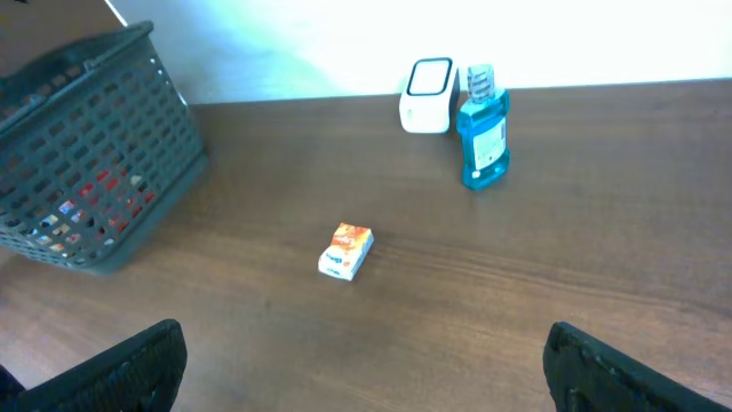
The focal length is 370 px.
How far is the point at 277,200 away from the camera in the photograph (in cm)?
66.4

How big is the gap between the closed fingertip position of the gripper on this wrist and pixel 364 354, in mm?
354

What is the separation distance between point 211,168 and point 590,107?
2.431 ft

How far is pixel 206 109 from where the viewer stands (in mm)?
1056

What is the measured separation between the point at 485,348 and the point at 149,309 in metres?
0.491

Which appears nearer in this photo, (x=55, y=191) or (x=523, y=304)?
(x=523, y=304)

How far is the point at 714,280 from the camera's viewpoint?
1.216ft

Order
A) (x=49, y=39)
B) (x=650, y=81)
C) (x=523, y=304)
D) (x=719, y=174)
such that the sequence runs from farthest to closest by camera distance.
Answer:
1. (x=49, y=39)
2. (x=650, y=81)
3. (x=719, y=174)
4. (x=523, y=304)

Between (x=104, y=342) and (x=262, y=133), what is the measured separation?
0.506 meters

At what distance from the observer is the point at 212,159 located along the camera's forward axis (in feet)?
2.739

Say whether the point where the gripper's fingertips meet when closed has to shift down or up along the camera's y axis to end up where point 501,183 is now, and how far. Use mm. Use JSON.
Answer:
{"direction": "up", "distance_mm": 65}

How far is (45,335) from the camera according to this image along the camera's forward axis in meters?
0.591

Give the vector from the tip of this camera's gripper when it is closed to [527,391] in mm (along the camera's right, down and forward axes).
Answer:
(157, 143, 255)

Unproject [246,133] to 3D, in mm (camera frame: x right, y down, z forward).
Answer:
(-275, -169, 878)

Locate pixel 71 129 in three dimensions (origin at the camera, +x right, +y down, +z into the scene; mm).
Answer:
(-445, -114, 562)

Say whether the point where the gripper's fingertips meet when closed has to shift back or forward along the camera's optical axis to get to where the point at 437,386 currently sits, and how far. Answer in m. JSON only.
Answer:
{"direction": "forward", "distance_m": 0.281}

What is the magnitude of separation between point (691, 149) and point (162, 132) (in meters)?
0.859

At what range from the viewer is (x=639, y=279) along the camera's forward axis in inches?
15.44

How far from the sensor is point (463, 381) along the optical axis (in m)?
0.372

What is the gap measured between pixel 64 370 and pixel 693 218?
33.37 inches

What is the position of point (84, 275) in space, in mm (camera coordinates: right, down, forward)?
(-510, 129, 673)

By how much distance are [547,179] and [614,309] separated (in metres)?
0.205

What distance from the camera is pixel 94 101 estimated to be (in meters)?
0.586

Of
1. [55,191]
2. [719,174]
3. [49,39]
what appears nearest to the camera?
[719,174]

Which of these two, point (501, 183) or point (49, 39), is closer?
point (501, 183)

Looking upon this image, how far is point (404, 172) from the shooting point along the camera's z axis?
0.621m

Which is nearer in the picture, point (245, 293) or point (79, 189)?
point (245, 293)
